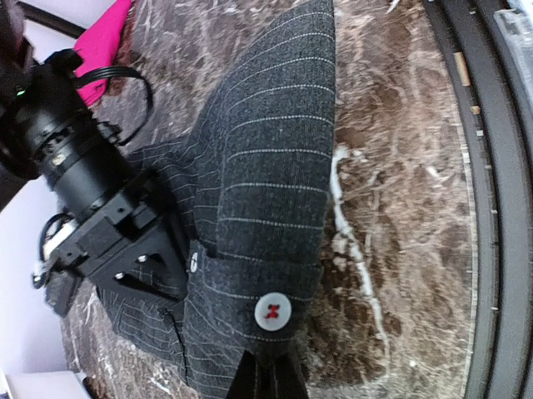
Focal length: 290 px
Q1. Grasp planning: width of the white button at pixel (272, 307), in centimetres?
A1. 1.1 centimetres or so.

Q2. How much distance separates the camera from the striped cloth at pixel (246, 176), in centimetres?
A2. About 9.8 centimetres.

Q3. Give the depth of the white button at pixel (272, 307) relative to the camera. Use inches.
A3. 3.1 inches from the camera.

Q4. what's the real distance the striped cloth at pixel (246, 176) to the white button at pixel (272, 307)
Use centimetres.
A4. About 4.4 centimetres, straight-line.

